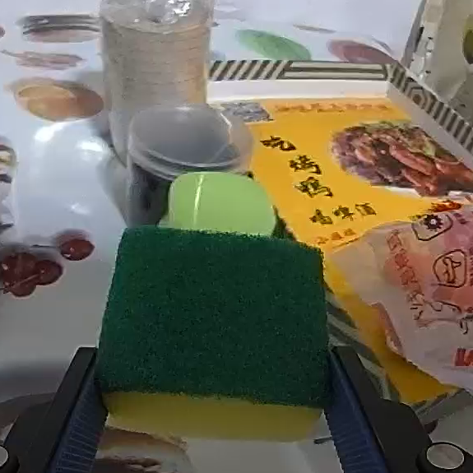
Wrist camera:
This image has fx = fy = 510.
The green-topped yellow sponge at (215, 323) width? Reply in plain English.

The green-topped yellow sponge at (215, 323): about 0.052m.

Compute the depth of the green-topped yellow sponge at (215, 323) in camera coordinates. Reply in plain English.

0.115m, roughly.

